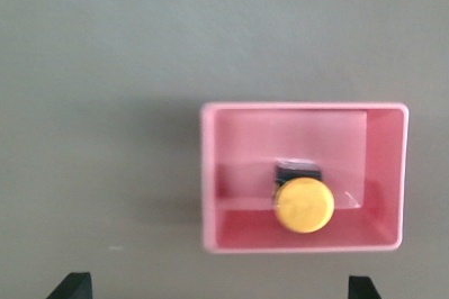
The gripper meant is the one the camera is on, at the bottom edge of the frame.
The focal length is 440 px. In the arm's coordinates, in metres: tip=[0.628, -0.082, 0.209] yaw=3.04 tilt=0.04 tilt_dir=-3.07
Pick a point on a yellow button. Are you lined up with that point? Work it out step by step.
Yellow button: pixel (303, 200)
Where the gripper would land: (228, 170)
Gap right in the picture ≈ 0.052 m
Gap up in the picture ≈ -0.006 m
Picture right, in the arm's axes = (cos(yaw), sin(yaw)) = (cos(3.04), sin(3.04)) = (-0.995, 0.101)
Picture up, in the arm's axes = (-sin(yaw), cos(yaw)) = (-0.101, -0.995)
Move = gap right × picture right + gap up × picture up = 0.052 × (-0.995, 0.101) + (-0.006) × (-0.101, -0.995) = (-0.051, 0.011) m
New position = tip + move = (0.628, -0.082) + (-0.051, 0.011) = (0.577, -0.071) m
Distance to move = √((-0.051)² + 0.011²) = 0.052 m
Lined up (within 0.02 m)? 0.052 ≥ 0.02, so no
